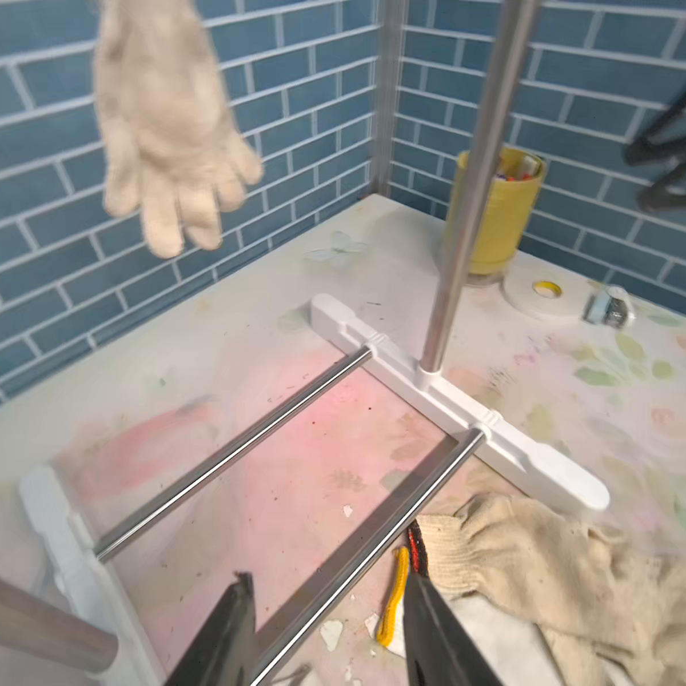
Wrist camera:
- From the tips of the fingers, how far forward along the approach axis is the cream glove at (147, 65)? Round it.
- approximately 15 centimeters
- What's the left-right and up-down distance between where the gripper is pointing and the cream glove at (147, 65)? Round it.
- left: 8 centimeters, up: 12 centimeters
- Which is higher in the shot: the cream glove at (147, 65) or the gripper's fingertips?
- the cream glove at (147, 65)
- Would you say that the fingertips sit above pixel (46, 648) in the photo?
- yes
